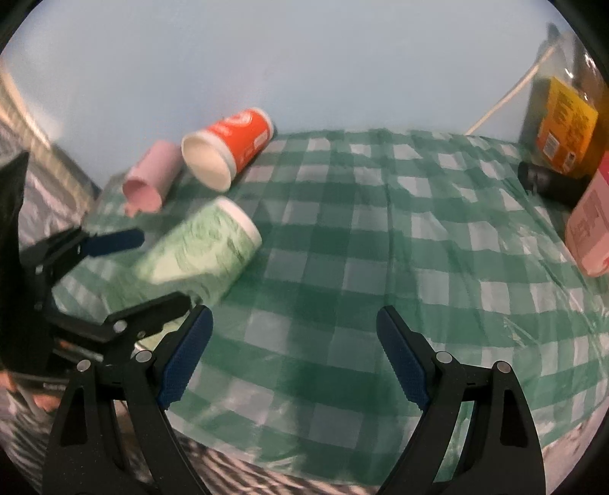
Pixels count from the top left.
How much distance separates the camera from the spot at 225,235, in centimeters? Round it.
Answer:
I'd estimate 17 cm.
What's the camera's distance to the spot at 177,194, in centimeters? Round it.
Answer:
I'd say 31 cm.
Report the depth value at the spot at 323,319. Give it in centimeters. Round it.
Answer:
About 17 cm.
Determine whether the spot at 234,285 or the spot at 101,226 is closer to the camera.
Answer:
The spot at 234,285 is closer to the camera.
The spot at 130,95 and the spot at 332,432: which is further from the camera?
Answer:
The spot at 130,95 is more distant.
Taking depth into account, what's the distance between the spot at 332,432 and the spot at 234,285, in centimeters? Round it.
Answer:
roughly 15 cm
